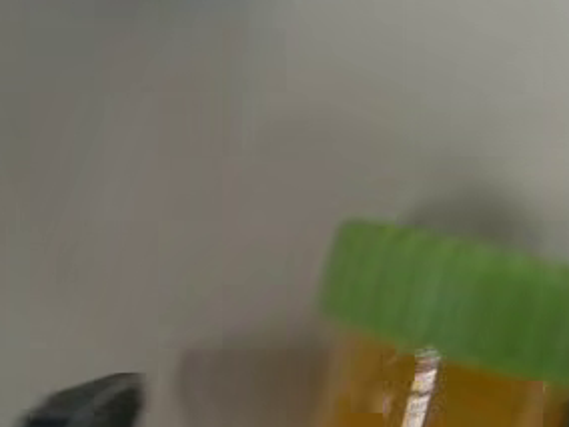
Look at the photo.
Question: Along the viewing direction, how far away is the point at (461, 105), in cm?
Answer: About 12 centimeters

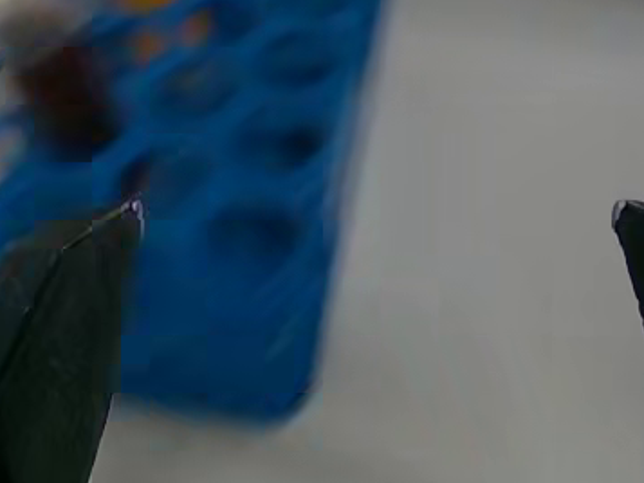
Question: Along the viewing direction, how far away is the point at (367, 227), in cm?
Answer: About 24 centimeters

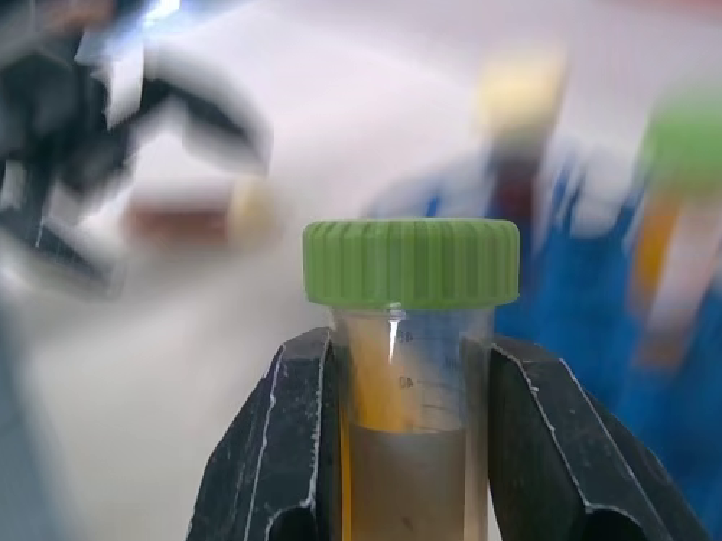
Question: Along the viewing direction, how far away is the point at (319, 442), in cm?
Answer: About 7 centimeters

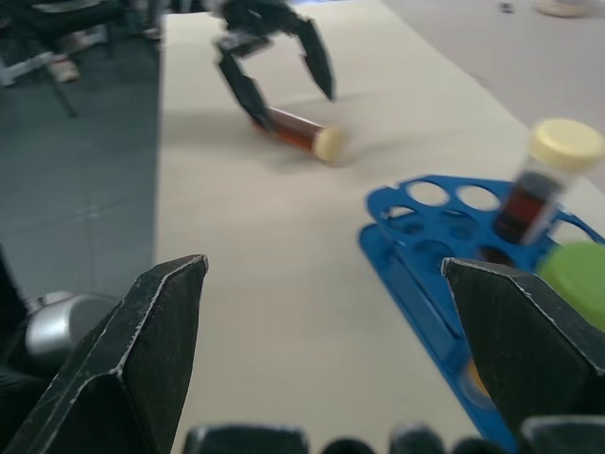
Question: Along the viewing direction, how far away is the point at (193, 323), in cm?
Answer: About 9 centimeters

